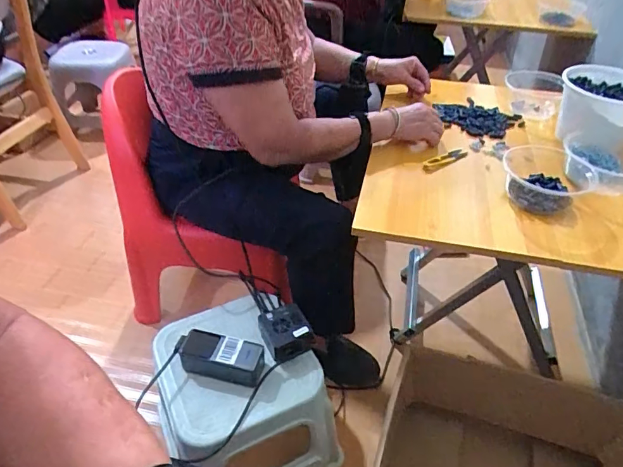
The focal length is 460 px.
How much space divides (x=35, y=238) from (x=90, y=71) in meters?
0.742

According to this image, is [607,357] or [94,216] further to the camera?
[94,216]

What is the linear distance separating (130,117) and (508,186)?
2.645ft

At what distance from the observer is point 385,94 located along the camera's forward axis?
1115mm

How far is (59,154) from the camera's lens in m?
1.882

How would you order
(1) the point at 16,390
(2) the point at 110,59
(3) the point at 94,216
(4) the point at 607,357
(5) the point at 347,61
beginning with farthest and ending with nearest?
1. (2) the point at 110,59
2. (3) the point at 94,216
3. (5) the point at 347,61
4. (4) the point at 607,357
5. (1) the point at 16,390

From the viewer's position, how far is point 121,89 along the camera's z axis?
40.37 inches

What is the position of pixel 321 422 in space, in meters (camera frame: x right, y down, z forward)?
(0.018, 0.324, 0.783)

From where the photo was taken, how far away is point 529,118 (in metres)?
1.011

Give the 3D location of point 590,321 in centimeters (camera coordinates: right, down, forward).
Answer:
(77.5, 24.4, 126.0)

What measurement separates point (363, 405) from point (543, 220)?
56.5cm

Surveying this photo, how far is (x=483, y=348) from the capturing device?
1.122 meters

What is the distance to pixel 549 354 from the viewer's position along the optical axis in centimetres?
104.8

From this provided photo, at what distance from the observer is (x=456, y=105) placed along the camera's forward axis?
3.383ft

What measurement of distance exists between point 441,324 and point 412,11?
116.8 centimetres

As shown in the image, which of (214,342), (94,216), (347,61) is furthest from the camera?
(94,216)

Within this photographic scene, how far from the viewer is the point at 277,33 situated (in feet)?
2.900

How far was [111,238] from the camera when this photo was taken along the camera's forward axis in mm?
1548

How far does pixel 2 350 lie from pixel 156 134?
2.425 ft

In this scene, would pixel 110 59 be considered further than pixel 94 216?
Yes

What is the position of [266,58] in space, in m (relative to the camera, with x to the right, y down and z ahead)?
(-0.079, -0.305, 0.799)

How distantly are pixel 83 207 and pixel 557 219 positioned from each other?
61.54 inches

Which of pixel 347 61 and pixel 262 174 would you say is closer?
pixel 262 174
